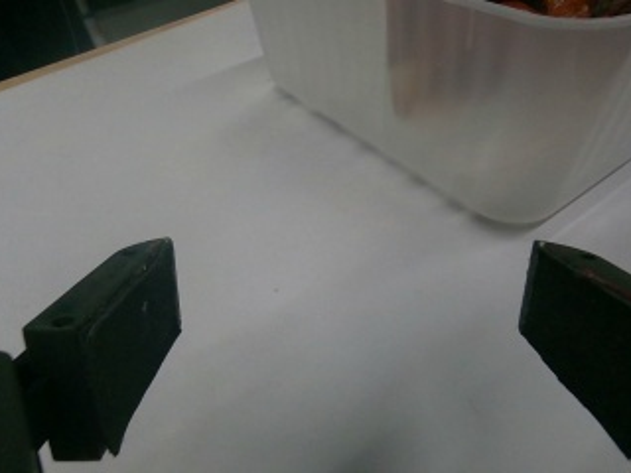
<question>Is the surface at (460, 405) out past 300 mm from the camera?
A. No
B. Yes</question>
<answer>A</answer>
<question>How far is the surface at (328, 186) away from the surface at (474, 300)?
A. 342 mm
B. 147 mm
C. 96 mm
D. 224 mm</question>
<answer>C</answer>
<question>Need depth of the surface at (474, 300) from the camera.
A. 171 mm
B. 251 mm</question>
<answer>A</answer>
<question>How far is the surface at (115, 217) from me, looking through this camera?
A. 229 mm
B. 341 mm
C. 154 mm</question>
<answer>A</answer>
<question>Check which of the surface at (468, 223) and the surface at (499, 347) is farther from the camera.
A. the surface at (499, 347)
B. the surface at (468, 223)</question>
<answer>B</answer>
<question>which is deeper the surface at (328, 186) or the surface at (560, 416)
A. the surface at (560, 416)
B. the surface at (328, 186)</question>
<answer>B</answer>
<question>how far apart the surface at (560, 416) and the surface at (115, 217)
A. 704 mm
B. 393 mm
C. 219 mm
D. 1261 mm</question>
<answer>C</answer>
